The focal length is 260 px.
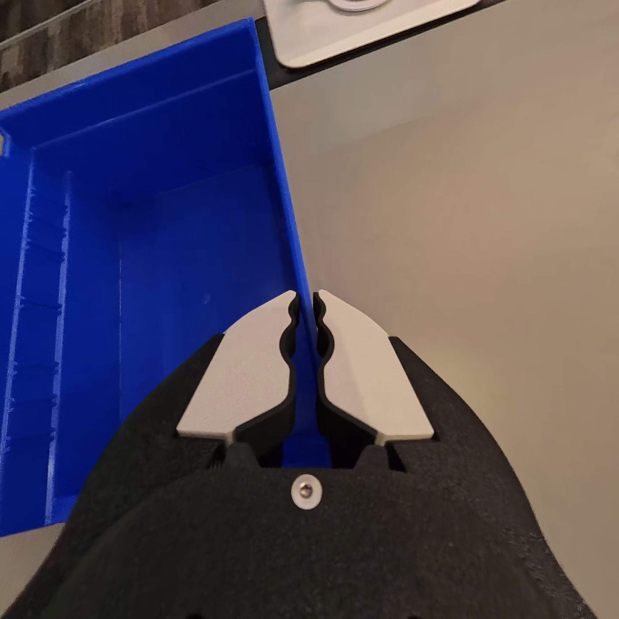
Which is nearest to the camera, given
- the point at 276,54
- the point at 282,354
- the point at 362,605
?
the point at 362,605

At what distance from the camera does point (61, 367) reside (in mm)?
193

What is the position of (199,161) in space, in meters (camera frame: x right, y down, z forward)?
(-0.106, -0.143, 0.252)

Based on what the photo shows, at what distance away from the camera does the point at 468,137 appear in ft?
0.772

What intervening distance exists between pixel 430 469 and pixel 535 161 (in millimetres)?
281

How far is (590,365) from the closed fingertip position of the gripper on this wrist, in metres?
0.206

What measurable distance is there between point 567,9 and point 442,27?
0.109m

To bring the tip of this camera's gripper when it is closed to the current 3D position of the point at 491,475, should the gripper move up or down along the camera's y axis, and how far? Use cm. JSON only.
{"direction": "down", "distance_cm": 4.4}

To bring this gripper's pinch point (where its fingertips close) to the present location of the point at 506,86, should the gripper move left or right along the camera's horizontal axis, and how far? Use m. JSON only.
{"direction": "right", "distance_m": 0.183}

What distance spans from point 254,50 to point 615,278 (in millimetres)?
303

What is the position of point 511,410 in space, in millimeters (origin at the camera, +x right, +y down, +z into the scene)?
(143, 71, 183)

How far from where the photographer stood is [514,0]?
25.8cm

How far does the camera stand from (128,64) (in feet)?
0.590

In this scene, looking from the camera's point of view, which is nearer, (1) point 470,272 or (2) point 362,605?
(2) point 362,605

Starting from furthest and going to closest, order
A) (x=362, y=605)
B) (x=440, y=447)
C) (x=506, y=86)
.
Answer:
(x=506, y=86) > (x=440, y=447) > (x=362, y=605)

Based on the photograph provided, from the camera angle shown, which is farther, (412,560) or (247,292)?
(247,292)

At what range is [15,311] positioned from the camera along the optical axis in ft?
0.579

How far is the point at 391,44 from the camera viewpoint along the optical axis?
0.276 m

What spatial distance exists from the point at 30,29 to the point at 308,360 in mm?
3210

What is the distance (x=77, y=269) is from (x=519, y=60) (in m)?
0.442

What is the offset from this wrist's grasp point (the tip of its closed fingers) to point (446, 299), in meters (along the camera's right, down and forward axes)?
(0.110, 0.000, 0.063)

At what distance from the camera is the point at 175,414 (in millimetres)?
67

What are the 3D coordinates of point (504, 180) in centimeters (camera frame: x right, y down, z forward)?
(16.6, -11.0, 22.1)

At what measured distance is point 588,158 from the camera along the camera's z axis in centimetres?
21.2

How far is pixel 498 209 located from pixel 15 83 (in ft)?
9.509

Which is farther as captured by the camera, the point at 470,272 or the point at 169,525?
the point at 470,272

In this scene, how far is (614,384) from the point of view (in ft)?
0.578
